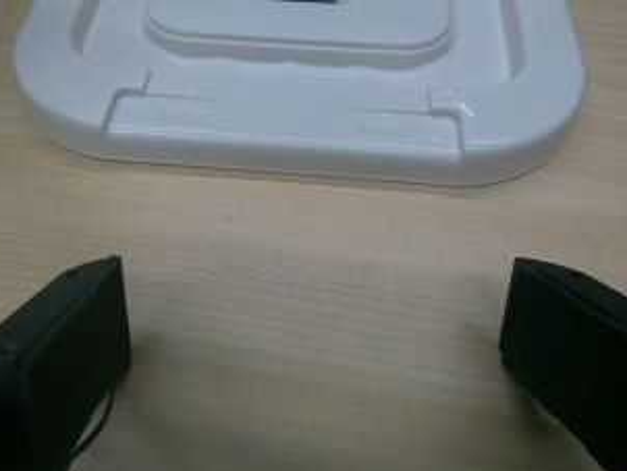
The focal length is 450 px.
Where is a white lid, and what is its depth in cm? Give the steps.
Position in the image: (407, 90)
Opposite edges: (25, 92), (582, 92)
Size in pixels = 582 - 25 = 557 px
True size ~ 15.5 cm
Depth = focal length * true size / size in pixels = 450 * 15.5 / 557 = 12.5 cm
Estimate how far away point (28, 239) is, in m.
0.120
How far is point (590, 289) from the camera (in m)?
0.072
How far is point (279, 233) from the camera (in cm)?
12.0
